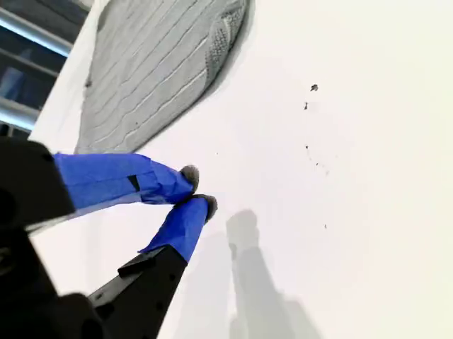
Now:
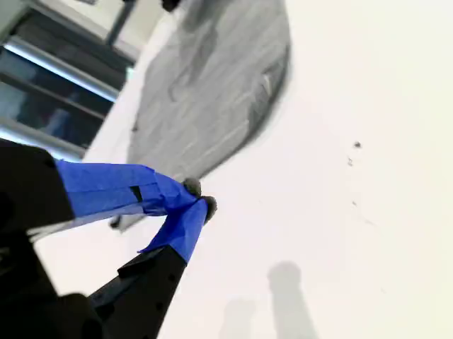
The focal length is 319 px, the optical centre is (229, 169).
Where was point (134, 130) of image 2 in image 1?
[87, 85]
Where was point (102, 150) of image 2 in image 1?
[55, 111]
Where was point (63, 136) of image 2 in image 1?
[16, 98]
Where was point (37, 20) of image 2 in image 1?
out of view
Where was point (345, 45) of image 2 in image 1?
out of view
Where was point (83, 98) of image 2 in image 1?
[35, 54]
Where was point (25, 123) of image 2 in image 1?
out of view
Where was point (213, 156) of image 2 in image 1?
[170, 110]
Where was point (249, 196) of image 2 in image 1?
[208, 151]
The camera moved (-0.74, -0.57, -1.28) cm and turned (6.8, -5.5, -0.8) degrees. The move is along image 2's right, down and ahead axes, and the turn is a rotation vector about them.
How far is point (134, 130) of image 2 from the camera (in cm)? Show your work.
In image 1: (87, 85)
Lens distortion: small
Corrected for the turn = (87, 85) rotated by (-6.8, 5.5, 0.8) degrees = (126, 125)
Disparity in x = 126 - 134 = -8 px, too small to triangulate
Depth by eye ≈ 53.7 cm
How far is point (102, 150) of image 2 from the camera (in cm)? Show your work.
In image 1: (55, 111)
Lens distortion: small
Corrected for the turn = (55, 111) rotated by (-6.8, 5.5, 0.8) degrees = (96, 149)
Disparity in x = 96 - 102 = -6 px, too small to triangulate
Depth by eye ≈ 69.9 cm
